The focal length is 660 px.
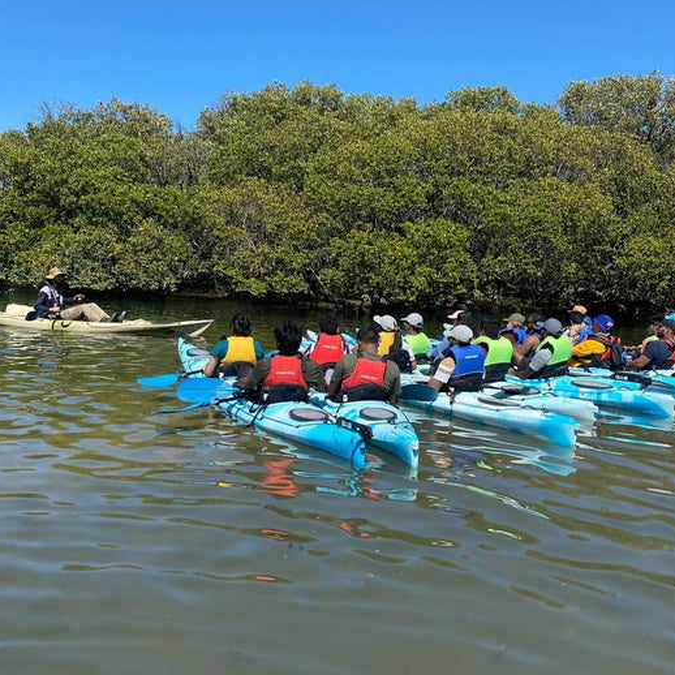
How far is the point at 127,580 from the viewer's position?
4377mm

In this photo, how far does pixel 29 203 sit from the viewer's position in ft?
111

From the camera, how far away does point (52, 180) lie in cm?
3310

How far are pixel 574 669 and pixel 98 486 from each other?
442cm

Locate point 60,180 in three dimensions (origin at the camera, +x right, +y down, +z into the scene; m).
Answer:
(-13.70, -7.76, 33.25)

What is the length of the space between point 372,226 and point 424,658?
2757 centimetres

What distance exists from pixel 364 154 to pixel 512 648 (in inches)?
1141

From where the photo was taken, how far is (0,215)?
109 ft

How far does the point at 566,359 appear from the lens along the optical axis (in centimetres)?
1128

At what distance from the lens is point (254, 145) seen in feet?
119

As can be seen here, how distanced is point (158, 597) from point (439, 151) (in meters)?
28.4

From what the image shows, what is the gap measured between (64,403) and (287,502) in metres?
5.23

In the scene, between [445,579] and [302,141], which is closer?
[445,579]

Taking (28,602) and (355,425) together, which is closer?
(28,602)

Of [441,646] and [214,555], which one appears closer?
[441,646]

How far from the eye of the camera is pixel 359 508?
585 centimetres

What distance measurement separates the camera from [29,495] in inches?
231

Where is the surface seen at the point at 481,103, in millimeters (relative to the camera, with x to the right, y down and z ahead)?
(9545, -15478, 44305)

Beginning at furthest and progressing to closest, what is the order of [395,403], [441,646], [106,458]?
[395,403] > [106,458] > [441,646]

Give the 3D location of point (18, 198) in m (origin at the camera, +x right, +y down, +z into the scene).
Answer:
(-15.89, -6.91, 33.51)

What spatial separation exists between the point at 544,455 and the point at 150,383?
5.67 m

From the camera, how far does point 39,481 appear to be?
6262 millimetres

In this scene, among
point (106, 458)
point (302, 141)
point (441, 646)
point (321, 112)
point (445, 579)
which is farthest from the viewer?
point (321, 112)
